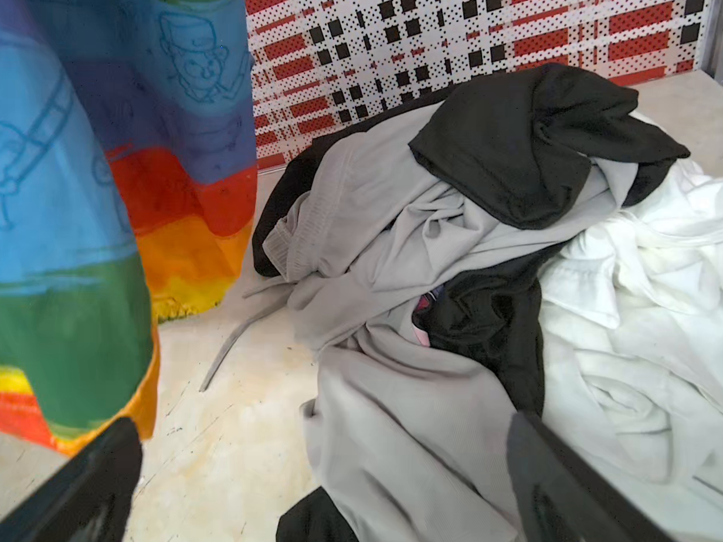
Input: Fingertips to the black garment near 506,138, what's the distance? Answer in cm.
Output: Around 26.3 cm.
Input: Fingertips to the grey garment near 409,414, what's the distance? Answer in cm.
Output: Around 18.3 cm.
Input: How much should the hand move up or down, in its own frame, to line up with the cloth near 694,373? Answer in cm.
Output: Down 9.6 cm.
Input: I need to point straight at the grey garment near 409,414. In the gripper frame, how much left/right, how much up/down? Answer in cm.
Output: Right 5.4 cm / down 13.4 cm.
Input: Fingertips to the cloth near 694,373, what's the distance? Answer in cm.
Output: Around 26.2 cm.
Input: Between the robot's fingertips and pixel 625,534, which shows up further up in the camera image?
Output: The robot's fingertips.
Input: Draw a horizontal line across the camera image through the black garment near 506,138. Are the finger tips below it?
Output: Yes.
